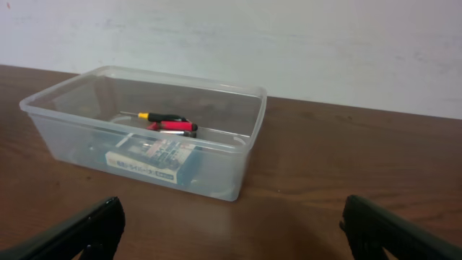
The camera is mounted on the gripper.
Lateral offset direction of the container at x=98, y=139 relative to the TCP: left or right?
1) right
2) left
2
how far forward along the gripper's axis is the container at x=98, y=139 relative to the finger tips
1) 19.4 centimetres
2) 13.1 centimetres
1
